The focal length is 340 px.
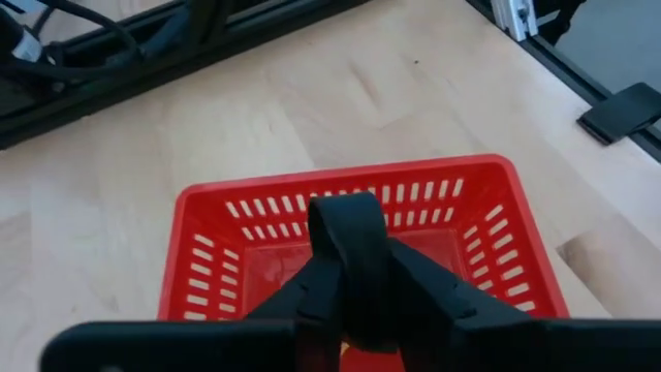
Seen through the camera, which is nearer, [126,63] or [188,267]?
[188,267]

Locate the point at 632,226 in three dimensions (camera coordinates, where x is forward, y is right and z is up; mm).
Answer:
(179, 162, -20)

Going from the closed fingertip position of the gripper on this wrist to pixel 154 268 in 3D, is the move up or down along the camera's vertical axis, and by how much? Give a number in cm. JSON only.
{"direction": "down", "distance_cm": 2.7}

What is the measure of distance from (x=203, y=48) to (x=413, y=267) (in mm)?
254

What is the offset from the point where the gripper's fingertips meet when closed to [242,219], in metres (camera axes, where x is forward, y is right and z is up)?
(0.060, -0.056, 0.004)

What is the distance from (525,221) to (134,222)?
21.8 centimetres

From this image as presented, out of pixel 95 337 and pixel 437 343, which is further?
pixel 437 343

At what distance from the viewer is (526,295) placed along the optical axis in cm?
13.3

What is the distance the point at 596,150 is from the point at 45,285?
342 millimetres

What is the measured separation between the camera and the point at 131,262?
7.83 inches

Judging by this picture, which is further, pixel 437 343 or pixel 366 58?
pixel 366 58

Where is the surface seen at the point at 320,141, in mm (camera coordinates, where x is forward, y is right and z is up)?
(227, -8, 33)

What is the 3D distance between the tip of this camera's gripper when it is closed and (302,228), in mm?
75

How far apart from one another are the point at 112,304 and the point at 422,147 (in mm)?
208

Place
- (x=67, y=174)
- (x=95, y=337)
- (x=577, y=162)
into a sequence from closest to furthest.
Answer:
(x=95, y=337)
(x=577, y=162)
(x=67, y=174)

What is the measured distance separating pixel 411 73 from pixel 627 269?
17.5 centimetres

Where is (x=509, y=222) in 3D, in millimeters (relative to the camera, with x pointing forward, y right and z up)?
(141, 75, -14)

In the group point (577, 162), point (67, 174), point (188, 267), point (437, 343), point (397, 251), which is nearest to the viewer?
point (437, 343)

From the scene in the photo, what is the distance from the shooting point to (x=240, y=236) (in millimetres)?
182

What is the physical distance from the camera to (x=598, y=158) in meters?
0.200

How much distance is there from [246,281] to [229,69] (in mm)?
173

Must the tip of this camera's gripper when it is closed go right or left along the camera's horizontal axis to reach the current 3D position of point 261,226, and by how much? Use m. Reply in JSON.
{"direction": "left", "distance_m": 0.048}

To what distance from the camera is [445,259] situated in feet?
0.589

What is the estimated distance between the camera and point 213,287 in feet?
0.530

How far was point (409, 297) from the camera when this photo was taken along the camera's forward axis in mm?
79

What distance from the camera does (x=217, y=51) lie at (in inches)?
10.61

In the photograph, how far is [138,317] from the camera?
18.3 cm
